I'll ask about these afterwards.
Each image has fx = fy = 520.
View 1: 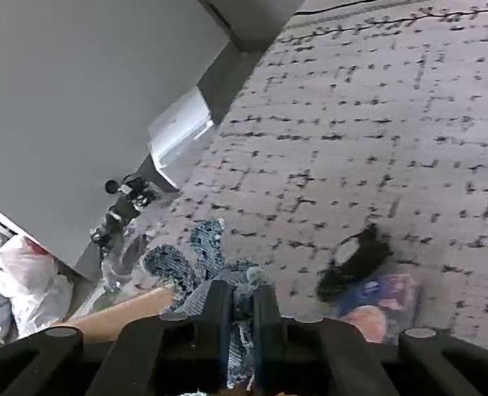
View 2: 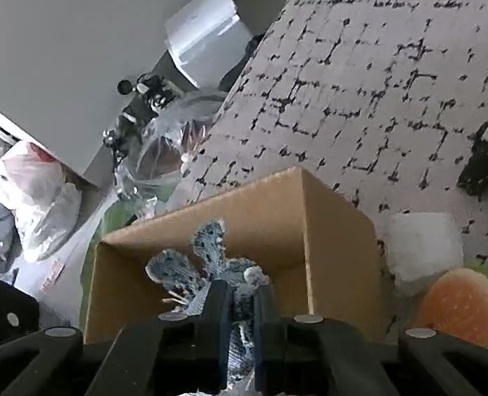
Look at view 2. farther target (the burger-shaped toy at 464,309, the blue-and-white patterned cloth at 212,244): the burger-shaped toy
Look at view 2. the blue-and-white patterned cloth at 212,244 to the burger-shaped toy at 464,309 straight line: 14cm
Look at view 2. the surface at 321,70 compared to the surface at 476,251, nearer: the surface at 476,251
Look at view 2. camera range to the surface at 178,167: 118cm
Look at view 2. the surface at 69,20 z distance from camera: 122cm
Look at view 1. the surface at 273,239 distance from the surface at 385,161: 12cm
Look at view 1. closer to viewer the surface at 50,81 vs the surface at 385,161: the surface at 385,161
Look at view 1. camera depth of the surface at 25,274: 136cm
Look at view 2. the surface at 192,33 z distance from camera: 125cm
